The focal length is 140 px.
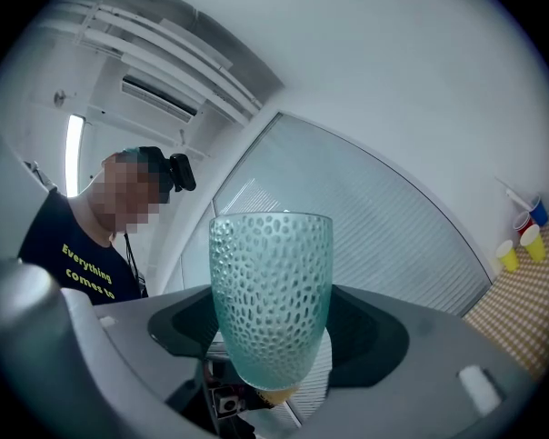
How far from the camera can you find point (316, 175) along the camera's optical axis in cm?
66.1

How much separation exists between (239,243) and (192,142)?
2264 millimetres

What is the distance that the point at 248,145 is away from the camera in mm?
1117

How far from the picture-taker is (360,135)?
1.713 feet

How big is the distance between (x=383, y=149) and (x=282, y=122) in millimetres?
773

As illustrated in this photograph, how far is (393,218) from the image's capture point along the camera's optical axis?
0.416 meters

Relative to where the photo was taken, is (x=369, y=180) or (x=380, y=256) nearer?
(x=380, y=256)

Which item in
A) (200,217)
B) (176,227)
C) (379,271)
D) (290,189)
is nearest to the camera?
(379,271)

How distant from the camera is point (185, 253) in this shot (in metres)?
1.600

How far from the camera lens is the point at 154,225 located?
2.114 metres

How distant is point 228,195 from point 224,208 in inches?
4.67

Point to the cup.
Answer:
(270, 294)

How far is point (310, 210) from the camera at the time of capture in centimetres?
64.8

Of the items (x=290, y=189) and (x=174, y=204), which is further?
(x=174, y=204)

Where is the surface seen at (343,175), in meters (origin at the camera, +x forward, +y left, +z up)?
(0.572, -0.315, 0.201)

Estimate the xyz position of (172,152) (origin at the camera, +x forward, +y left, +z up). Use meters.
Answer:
(1.592, 1.480, 0.970)

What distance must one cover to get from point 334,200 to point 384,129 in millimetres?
414

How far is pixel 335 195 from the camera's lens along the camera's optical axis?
581 mm
